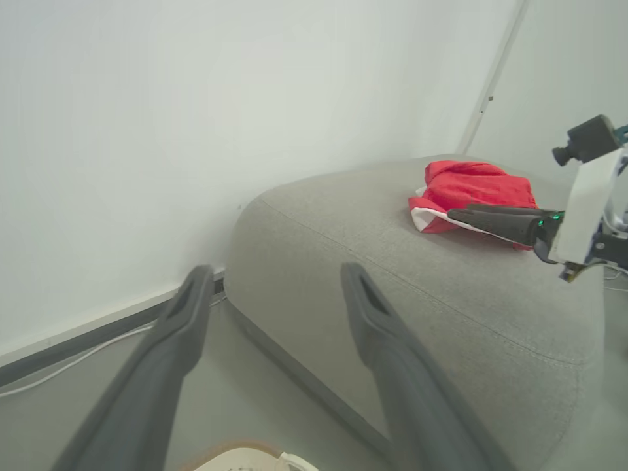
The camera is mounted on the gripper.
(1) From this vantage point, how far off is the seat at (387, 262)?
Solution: ~43.5 cm
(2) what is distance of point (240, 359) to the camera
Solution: ~64.1 cm
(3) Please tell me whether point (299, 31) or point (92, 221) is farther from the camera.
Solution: Point (299, 31)
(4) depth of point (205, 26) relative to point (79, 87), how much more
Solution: ~9.4 cm
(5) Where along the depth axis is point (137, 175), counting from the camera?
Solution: ~51.6 cm
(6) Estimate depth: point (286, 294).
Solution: ~50.9 cm
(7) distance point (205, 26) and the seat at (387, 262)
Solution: ~45.7 cm
